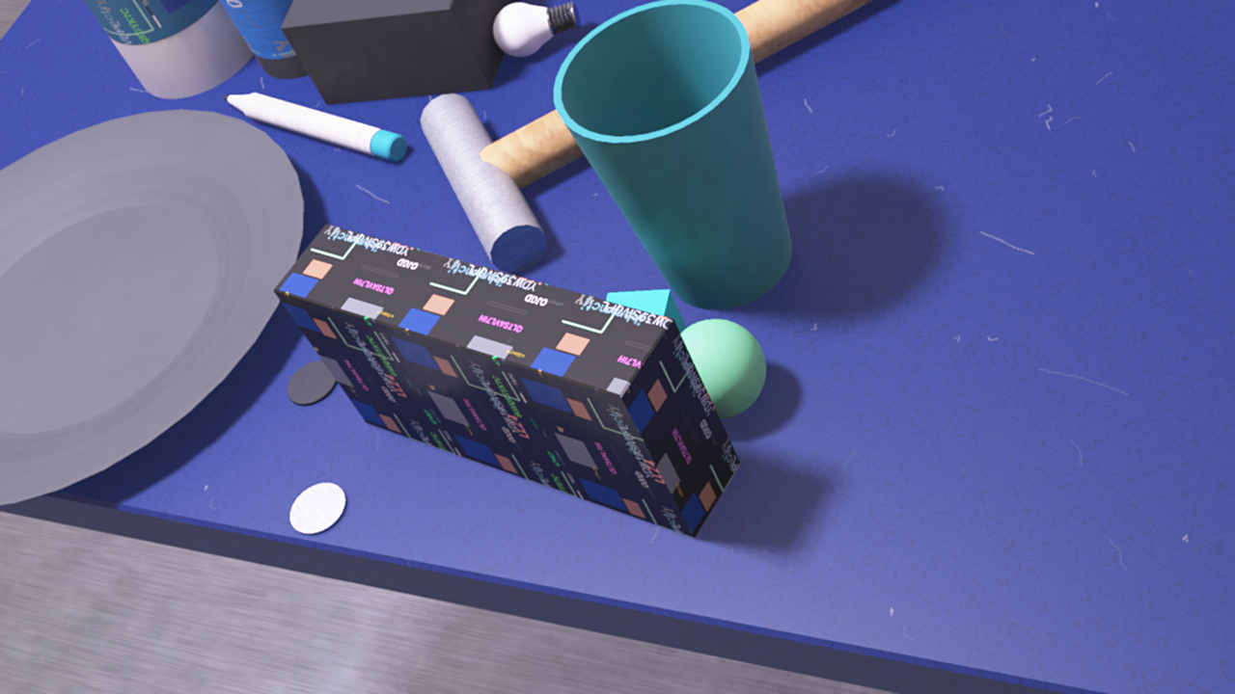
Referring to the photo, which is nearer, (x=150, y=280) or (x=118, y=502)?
(x=118, y=502)

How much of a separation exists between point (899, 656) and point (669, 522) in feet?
0.35

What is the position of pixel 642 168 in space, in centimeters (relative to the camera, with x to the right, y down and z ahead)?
(0.9, -6.8, 69.0)

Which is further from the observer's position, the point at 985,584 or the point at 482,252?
the point at 482,252

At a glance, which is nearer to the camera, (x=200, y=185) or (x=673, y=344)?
(x=673, y=344)

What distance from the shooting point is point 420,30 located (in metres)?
0.89

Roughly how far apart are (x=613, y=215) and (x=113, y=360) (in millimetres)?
252

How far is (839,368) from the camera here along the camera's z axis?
2.378 feet

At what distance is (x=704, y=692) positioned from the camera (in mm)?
1480

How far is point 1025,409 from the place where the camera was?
684 mm

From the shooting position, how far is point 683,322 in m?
0.76

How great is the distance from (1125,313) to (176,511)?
410 mm

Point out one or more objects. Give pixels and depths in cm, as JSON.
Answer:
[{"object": "box", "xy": [395, 46], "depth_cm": 90.0}, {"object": "ball", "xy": [727, 363], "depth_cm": 69.9}]

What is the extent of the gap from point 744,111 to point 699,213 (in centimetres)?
4.6

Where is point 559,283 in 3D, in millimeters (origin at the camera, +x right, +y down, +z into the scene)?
(-26, -28, 807)

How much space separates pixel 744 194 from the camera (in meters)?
0.72

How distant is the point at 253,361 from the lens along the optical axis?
0.84 metres

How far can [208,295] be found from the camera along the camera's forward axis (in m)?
0.87
